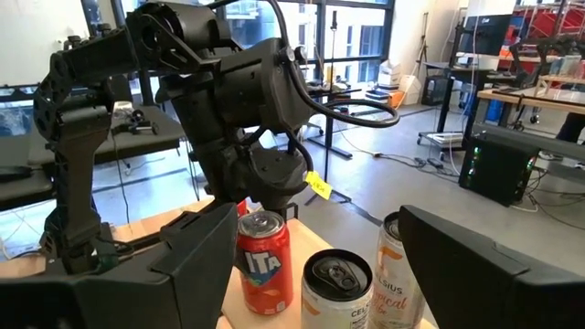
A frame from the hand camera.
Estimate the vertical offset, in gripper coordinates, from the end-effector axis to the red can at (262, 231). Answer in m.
Shift 0.127 m down.
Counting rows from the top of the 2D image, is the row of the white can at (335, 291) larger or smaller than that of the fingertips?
The row number is larger for the white can at (335, 291).
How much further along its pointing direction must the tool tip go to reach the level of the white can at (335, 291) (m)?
About 0.075 m along the axis.
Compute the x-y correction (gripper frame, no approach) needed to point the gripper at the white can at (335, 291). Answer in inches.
Shift 0.7 in right and 4.3 in down.
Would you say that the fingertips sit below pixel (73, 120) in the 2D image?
Yes.
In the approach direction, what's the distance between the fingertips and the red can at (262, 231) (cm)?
18.0 cm along the approach axis.
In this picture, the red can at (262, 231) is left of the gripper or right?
Pretty sure it's left.
